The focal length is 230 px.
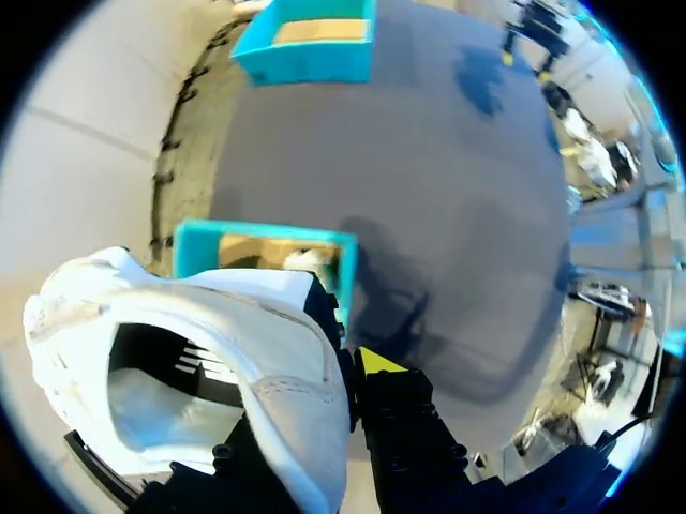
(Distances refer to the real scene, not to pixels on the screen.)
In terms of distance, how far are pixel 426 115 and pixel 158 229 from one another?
5.980ft

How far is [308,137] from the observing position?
1.441ft

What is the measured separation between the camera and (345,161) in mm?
436

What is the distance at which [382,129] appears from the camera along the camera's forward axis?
0.43 m

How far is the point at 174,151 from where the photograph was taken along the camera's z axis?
1.27 meters

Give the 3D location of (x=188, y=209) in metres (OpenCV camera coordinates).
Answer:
(-1.053, -0.365, 1.276)

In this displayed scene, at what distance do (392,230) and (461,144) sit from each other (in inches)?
10.86

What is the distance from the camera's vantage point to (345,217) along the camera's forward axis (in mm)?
440

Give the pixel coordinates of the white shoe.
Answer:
[245,321]

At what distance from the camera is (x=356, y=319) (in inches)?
17.52

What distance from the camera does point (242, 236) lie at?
1.464 ft

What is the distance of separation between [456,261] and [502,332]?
22.5 cm

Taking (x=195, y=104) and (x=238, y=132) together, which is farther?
(x=195, y=104)

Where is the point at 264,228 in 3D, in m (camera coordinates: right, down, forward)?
(-0.109, -0.048, 0.307)

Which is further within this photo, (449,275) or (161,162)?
(161,162)

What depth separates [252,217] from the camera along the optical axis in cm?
45.2

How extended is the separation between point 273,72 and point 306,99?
0.12 metres
